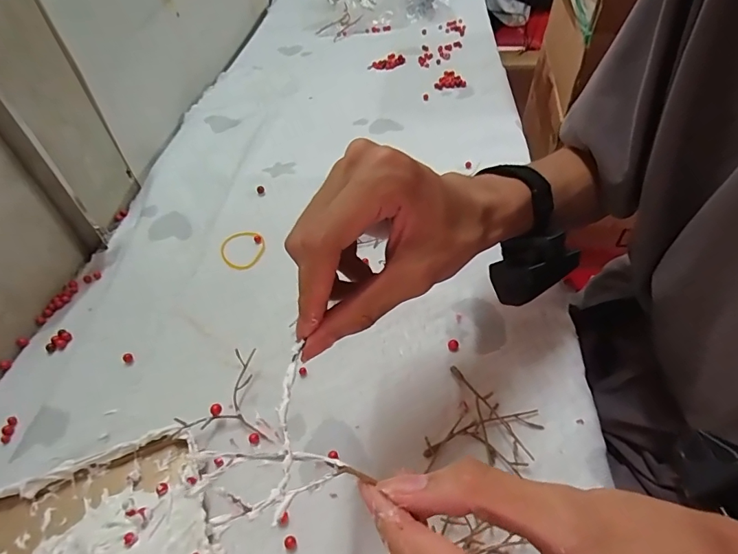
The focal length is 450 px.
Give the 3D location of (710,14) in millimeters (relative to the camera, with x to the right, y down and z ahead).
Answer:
(183, -140, 240)

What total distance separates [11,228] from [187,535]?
1.036 feet

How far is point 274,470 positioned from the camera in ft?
0.988

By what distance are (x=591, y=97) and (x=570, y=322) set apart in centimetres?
17.6

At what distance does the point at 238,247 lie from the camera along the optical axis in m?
0.448

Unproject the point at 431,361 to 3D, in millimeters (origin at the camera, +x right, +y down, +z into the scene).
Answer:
(48, 65, 346)

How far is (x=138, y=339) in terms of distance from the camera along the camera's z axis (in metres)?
0.386

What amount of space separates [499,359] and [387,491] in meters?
0.209

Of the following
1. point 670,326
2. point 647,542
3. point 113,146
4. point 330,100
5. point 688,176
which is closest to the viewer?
point 647,542

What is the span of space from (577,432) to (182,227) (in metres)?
0.411

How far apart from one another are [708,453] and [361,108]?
56.4 cm

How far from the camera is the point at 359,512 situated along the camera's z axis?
0.279 metres

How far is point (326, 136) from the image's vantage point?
585 mm

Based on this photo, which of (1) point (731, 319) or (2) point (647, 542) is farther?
(1) point (731, 319)

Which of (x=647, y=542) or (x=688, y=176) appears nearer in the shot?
(x=647, y=542)

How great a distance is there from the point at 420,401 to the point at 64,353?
1.031 ft

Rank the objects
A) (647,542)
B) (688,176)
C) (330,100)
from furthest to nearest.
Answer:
(330,100)
(688,176)
(647,542)

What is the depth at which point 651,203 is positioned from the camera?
1.039 ft

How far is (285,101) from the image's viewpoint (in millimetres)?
675

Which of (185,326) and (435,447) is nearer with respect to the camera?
(435,447)

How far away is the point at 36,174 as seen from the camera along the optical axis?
0.410 meters

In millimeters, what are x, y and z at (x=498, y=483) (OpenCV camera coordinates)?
(44, 70, 151)

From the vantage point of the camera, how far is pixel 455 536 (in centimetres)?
26.0
